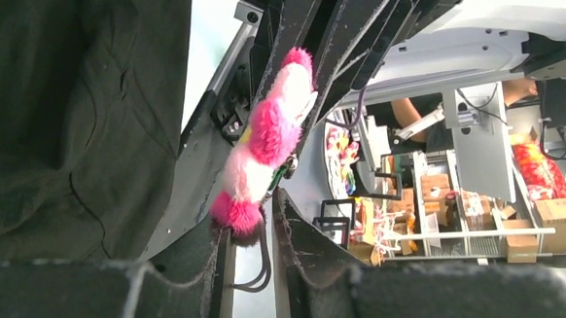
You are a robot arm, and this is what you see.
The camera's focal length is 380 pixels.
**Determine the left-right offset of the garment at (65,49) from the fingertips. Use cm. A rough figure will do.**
From here, 13 cm left.

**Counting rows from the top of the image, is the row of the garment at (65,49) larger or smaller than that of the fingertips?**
The row number is smaller for the garment at (65,49).

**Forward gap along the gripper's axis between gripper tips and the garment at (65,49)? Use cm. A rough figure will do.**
About 14 cm.

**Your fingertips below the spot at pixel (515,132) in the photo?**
Yes.

